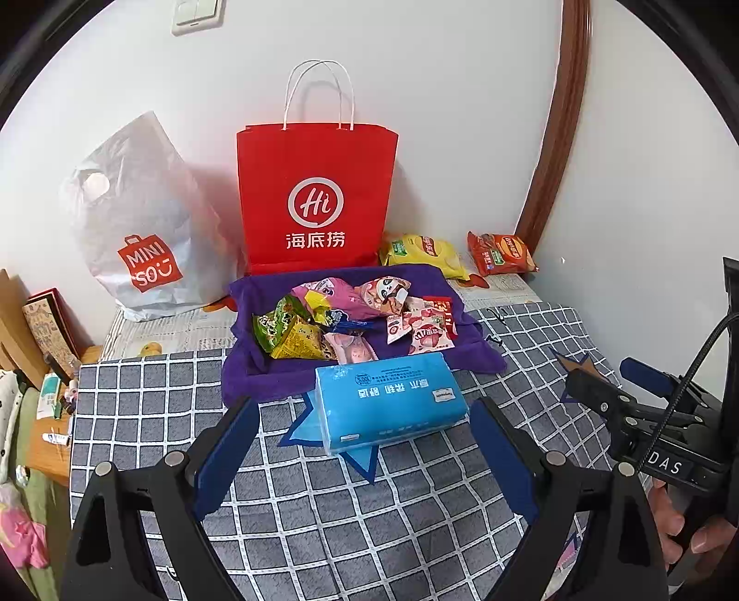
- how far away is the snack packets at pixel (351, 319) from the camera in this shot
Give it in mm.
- 399 mm
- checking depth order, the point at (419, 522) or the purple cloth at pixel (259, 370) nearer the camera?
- the point at (419, 522)
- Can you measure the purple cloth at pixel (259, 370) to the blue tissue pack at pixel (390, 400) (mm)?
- 167 mm
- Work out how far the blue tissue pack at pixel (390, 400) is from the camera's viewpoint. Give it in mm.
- 285 mm
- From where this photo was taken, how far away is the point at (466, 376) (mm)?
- 391 mm
